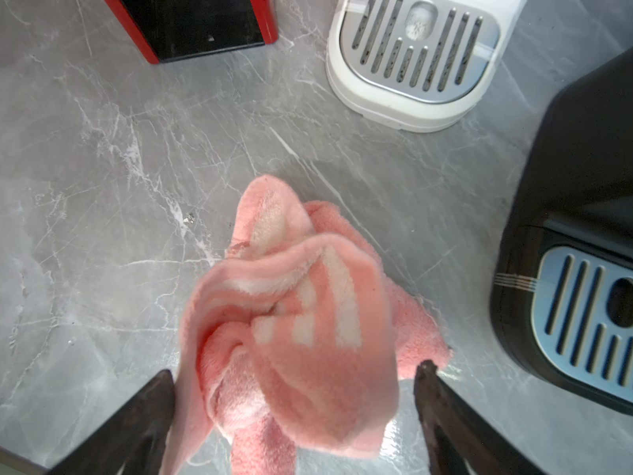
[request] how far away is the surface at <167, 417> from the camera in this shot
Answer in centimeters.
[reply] Its depth is about 8.6 cm.
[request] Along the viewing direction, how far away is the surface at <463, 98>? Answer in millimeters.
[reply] It's about 190 mm away.
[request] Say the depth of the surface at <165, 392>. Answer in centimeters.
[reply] Roughly 8.3 cm from the viewpoint.
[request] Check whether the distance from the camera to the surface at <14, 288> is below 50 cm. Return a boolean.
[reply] true
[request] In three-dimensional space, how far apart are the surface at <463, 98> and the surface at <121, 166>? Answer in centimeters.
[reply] Close to 26.2 cm.
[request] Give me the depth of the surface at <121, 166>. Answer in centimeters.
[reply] Somewhere near 20.2 cm.
